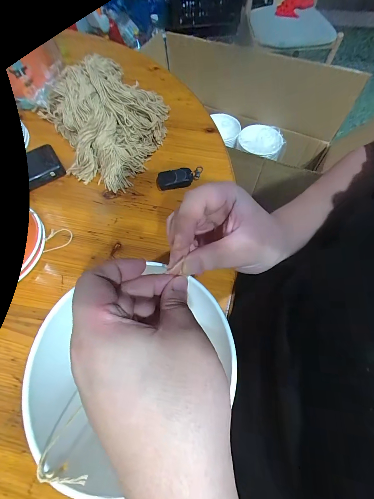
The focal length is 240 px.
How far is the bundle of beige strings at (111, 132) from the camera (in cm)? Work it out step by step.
Endpoints: (51, 87), (148, 160)
Real size ~ 22.4 cm
Size in pixels = sqrt((148 - 51)**2 + (160 - 87)**2) = 121 px
Distance = focal length * real size / size in pixels = 240 * 22.4 / 121 = 44.4 cm
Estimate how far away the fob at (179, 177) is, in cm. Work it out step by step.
Endpoints: (156, 181), (201, 173)
Real size ~ 8.2 cm
Size in pixels = sqrt((201 - 156)**2 + (181 - 173)**2) = 46 px
Distance = focal length * real size / size in pixels = 240 * 8.2 / 46 = 42.8 cm
